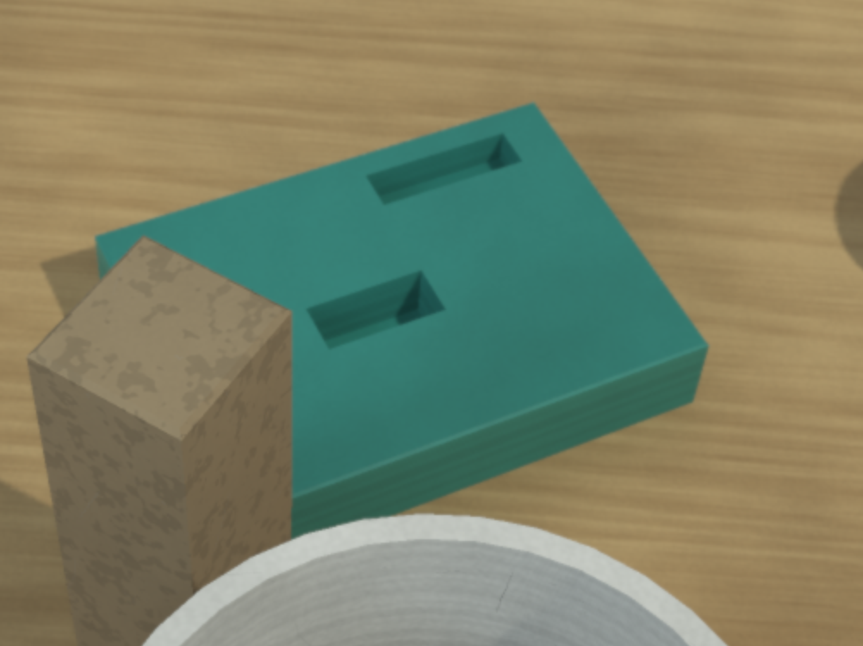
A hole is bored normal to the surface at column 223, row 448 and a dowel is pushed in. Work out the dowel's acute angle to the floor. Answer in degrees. 0
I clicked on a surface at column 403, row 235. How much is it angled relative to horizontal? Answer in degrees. 0
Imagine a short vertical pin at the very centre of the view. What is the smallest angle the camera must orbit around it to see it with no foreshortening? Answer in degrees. 51
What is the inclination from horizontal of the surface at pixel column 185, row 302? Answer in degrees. 0
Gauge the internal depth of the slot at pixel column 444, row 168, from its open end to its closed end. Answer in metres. 0.006
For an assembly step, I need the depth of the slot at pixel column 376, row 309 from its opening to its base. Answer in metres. 0.010
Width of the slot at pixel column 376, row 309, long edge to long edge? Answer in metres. 0.009
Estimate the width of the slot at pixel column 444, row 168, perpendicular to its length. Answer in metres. 0.007
